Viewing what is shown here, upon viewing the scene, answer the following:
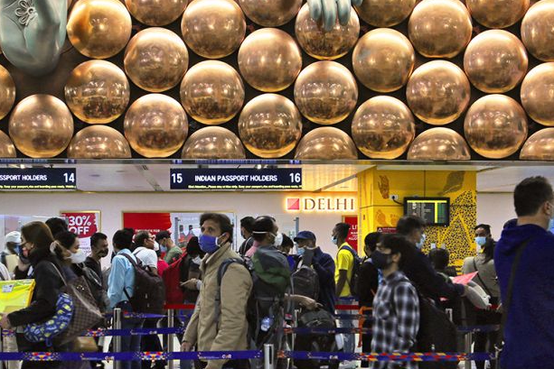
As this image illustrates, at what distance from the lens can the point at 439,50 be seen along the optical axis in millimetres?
9637

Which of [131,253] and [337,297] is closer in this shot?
[131,253]

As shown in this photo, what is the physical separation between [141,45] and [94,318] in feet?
15.8

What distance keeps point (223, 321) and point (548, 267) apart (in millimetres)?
1976

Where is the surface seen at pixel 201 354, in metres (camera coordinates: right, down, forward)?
(-0.46, 1.05, 4.69)

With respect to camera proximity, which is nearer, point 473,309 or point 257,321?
point 257,321

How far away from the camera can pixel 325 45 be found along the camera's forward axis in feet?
30.8

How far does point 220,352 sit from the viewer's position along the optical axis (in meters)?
4.68

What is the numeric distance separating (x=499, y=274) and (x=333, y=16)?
548cm

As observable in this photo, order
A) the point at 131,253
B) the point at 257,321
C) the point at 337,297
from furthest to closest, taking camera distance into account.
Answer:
the point at 337,297 → the point at 131,253 → the point at 257,321

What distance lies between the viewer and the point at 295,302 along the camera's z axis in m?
6.65

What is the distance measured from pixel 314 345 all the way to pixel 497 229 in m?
13.1

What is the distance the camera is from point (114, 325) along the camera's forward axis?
290 inches

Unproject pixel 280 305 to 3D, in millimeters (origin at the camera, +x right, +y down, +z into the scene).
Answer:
(23, 855, 5429)

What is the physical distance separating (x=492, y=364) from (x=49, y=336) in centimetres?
596

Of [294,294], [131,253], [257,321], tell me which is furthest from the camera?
[131,253]

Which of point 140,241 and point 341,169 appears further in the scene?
point 341,169

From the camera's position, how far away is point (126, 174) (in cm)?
1149

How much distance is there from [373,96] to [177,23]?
2555 millimetres

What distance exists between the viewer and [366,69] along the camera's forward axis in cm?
947

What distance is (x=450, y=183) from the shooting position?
10.6 meters

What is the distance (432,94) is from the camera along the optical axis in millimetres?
9496

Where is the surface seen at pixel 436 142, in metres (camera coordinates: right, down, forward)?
(1.89, -0.50, 9.52)
